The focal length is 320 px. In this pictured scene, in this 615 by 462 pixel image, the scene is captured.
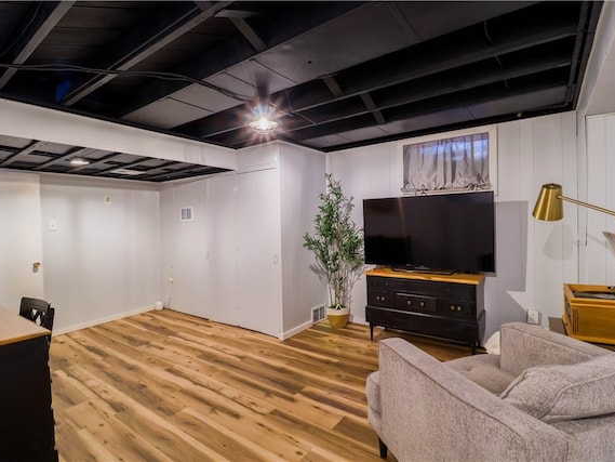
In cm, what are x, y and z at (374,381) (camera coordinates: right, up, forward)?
(38, -86, 185)

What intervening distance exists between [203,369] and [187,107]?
7.85ft

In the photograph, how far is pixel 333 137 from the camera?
12.5 feet

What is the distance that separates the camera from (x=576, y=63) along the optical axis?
208 centimetres

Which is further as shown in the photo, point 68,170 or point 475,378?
point 68,170

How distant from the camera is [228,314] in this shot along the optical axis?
14.5ft

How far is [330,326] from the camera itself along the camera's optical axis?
13.9 ft

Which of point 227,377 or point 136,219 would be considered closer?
point 227,377

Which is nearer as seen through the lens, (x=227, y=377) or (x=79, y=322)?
(x=227, y=377)

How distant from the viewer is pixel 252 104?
254 cm

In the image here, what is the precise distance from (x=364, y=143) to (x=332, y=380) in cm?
277

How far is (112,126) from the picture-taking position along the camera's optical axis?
277cm

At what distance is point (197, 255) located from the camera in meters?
4.81

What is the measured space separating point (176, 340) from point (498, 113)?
14.0 ft

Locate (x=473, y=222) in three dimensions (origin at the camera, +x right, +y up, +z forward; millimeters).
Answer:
(1622, 84, 3221)

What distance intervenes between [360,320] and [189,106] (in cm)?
326

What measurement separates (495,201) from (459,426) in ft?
9.08

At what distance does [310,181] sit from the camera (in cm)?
426

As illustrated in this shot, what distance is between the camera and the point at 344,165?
4354 mm

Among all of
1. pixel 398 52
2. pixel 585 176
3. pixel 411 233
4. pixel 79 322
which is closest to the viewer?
pixel 398 52

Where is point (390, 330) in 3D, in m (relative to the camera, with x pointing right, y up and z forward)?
(1.01, -1.22, 3.98)

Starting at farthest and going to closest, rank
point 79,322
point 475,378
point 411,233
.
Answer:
point 79,322, point 411,233, point 475,378

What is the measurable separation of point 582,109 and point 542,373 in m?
2.59
